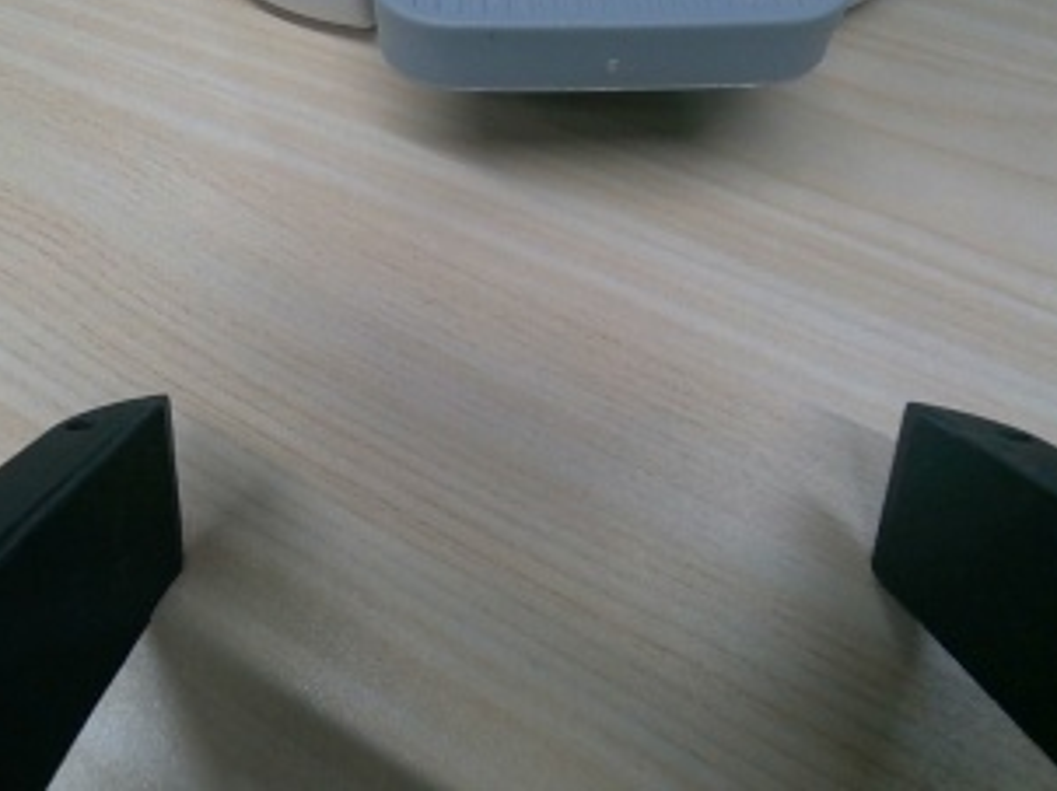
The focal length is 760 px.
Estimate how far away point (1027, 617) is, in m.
0.066
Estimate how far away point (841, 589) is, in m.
0.098
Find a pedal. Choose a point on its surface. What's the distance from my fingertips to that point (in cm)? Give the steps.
Where the fingertips would meet: pixel (510, 414), depth ≈ 11.2 cm
Pedal: pixel (610, 12), depth ≈ 10.0 cm
Ahead = object depth − fingertip depth = 10.0 − 11.2 = -1.2 cm
Right of the fingertips ≈ 1.2 cm
Down from the fingertips ≈ -5.4 cm
Distance = √(ahead² + right² + down²) = √((-1.2)² + 1.2² + (-5.4)²) = 5.7 cm
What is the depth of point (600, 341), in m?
0.115
